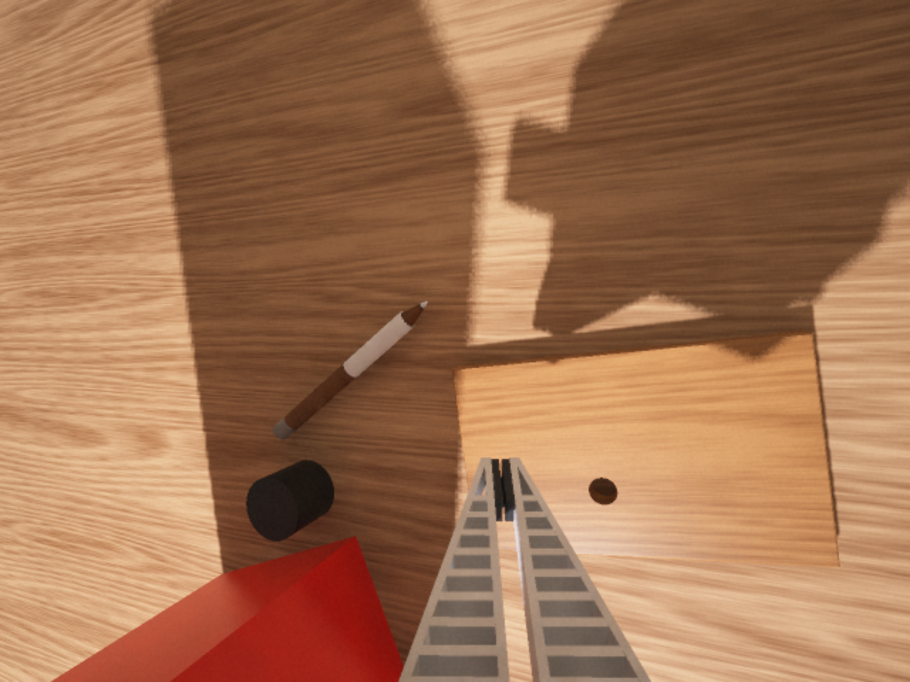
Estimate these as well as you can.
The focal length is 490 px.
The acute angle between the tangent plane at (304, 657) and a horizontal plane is 90 deg.
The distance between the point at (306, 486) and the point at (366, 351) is 0.060 m.
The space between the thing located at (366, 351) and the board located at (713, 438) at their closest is 0.023 m.
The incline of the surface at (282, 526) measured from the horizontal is 0 deg.
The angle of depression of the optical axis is 68 deg.
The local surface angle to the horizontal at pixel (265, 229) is 0 deg.
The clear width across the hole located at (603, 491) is 0.009 m.
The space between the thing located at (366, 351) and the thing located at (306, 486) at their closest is 0.011 m.
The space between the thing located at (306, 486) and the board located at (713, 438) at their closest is 0.064 m.
